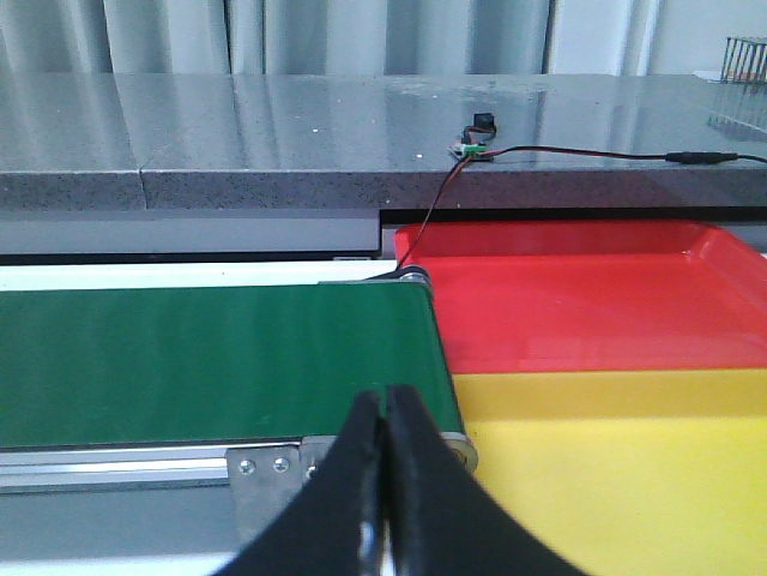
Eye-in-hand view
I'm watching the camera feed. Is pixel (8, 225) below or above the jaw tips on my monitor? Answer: Above
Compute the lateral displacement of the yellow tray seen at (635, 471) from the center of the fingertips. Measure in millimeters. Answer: Right by 143 mm
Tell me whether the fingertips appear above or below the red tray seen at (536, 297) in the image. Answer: Below
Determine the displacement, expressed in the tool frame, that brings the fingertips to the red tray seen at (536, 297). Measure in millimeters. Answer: Right by 135 mm; down by 135 mm; forward by 395 mm
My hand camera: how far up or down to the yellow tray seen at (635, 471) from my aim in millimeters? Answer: Down by 155 mm
